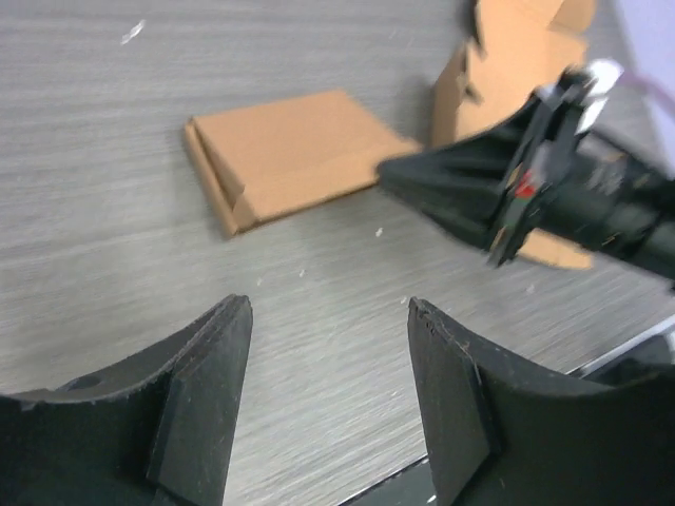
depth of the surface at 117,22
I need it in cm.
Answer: 28.9
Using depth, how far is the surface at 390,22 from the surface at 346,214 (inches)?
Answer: 8.1
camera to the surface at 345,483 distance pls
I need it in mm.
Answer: 307
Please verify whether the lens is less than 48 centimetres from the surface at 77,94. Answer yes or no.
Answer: Yes
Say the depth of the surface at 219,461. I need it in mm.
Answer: 110
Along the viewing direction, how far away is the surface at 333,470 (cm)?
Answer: 30.5
